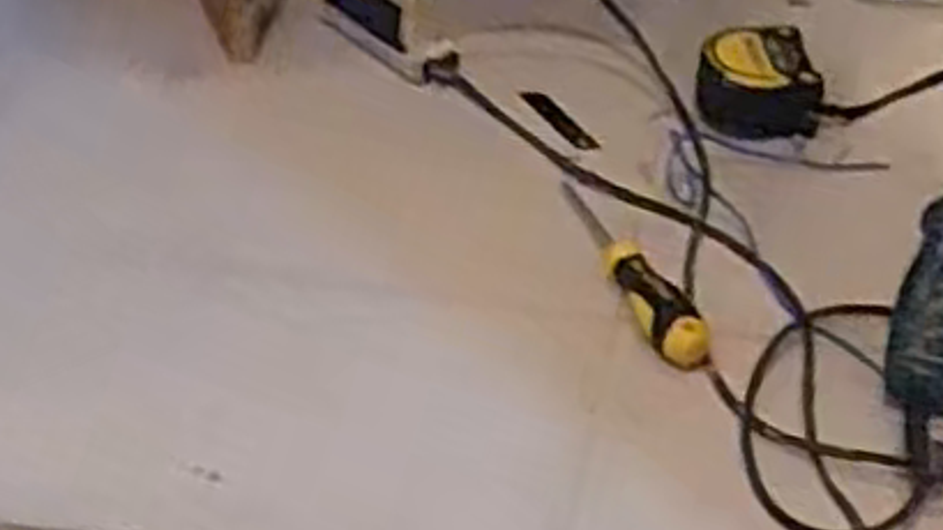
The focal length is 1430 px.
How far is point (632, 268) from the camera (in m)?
0.927
